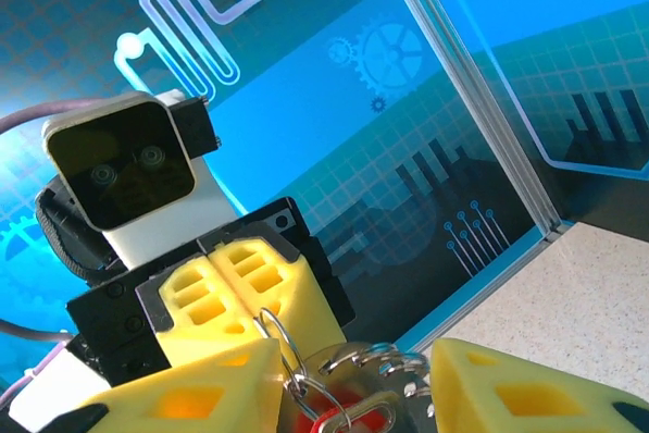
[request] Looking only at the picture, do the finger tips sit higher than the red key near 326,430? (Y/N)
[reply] Y
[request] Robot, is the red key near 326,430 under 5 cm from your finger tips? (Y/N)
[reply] Y
